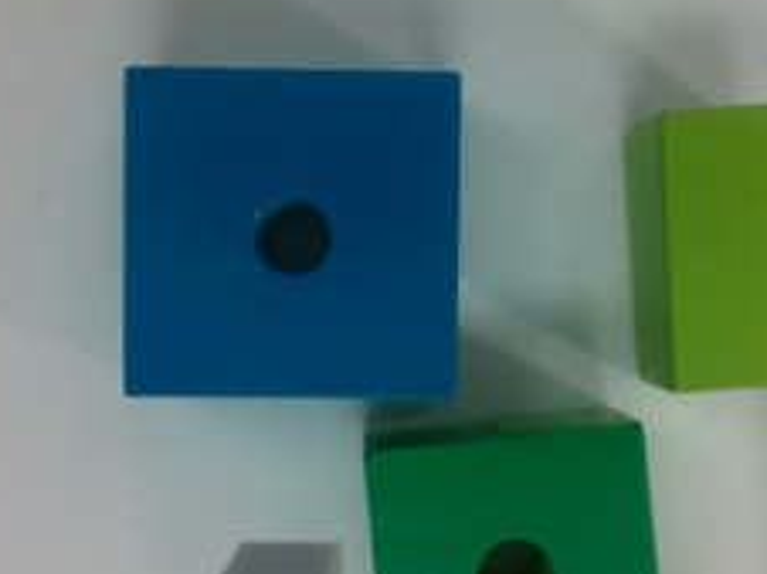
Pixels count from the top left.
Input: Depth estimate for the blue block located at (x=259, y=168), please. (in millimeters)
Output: Its depth is about 217 millimeters.
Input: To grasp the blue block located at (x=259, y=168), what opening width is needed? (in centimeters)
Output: I'd put it at 6.9 centimeters.
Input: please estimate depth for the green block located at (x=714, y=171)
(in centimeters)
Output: That's 22.0 centimeters.
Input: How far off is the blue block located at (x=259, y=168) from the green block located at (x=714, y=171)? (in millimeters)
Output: approx 95 millimeters
